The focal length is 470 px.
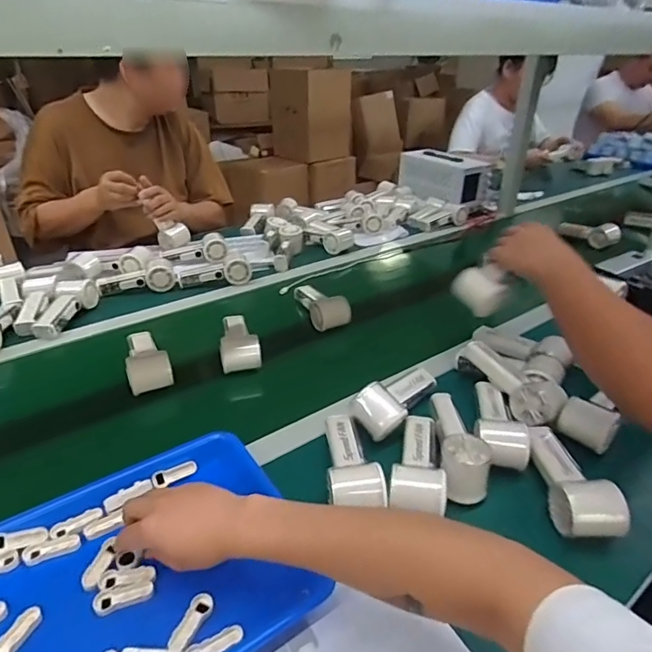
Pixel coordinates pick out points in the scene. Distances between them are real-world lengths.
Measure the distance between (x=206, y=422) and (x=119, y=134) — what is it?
83.6 cm

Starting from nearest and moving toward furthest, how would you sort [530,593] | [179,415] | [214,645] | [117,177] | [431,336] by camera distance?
1. [530,593]
2. [214,645]
3. [179,415]
4. [431,336]
5. [117,177]

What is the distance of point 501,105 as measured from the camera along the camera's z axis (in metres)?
1.87

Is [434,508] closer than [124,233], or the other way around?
[434,508]

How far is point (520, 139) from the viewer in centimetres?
133.4

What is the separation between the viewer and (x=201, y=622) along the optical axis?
16.53 inches

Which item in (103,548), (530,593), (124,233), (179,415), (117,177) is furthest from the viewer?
(124,233)

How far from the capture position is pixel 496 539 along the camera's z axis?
353 mm

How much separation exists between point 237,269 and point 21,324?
0.41 m

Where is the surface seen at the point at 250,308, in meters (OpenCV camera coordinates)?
(-0.153, -0.035, 0.956)

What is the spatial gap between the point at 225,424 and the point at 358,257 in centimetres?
57.4

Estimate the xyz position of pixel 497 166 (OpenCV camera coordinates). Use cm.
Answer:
(55.8, -52.0, 153.8)

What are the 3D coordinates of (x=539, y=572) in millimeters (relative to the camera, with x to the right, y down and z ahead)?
(148, 171, 327)

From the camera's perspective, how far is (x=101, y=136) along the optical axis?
1168 millimetres

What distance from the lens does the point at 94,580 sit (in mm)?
448

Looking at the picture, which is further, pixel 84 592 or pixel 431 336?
pixel 431 336

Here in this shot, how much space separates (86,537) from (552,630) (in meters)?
0.44

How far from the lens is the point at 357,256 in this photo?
1154 millimetres

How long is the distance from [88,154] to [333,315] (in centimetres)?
78.8

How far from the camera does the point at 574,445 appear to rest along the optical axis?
61.0cm

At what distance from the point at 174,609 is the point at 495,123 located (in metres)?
1.97

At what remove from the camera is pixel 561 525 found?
0.49 meters

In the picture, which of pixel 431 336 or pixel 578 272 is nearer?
pixel 578 272
